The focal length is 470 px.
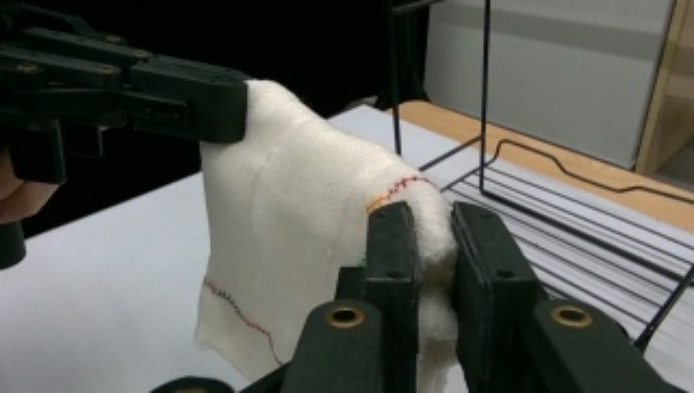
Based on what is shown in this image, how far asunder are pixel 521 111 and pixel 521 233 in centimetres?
137.5

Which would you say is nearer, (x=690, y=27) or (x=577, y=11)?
(x=690, y=27)

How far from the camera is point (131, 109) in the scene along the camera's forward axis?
6.91 inches

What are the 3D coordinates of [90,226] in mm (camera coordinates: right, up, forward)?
(-252, -30, 488)

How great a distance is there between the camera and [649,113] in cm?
132.0

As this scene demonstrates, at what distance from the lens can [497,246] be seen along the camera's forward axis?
0.279 feet

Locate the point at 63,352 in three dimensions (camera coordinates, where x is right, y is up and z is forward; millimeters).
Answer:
(-201, -112, 351)

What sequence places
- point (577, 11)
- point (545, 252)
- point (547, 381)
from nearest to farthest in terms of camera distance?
point (547, 381) < point (545, 252) < point (577, 11)

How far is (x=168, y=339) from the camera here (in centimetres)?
34.9

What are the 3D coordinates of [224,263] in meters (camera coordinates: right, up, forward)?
(-0.052, -0.029, 0.208)

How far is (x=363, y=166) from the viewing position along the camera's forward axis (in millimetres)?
156

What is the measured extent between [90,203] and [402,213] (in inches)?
65.00

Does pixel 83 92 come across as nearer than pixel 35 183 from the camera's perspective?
Yes

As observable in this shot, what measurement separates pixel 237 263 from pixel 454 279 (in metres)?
0.13

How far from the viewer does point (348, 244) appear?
15.6 centimetres

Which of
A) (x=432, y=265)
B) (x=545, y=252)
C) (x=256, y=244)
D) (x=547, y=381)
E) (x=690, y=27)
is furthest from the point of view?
(x=690, y=27)

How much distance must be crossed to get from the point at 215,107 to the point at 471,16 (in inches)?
65.33

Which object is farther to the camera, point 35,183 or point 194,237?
point 194,237

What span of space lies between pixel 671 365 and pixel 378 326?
0.30 meters

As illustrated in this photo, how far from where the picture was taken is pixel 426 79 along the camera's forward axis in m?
1.93

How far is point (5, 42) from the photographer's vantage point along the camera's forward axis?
19.1 centimetres

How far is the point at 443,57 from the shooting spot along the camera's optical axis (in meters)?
1.82

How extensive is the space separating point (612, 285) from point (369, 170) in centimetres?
27.3
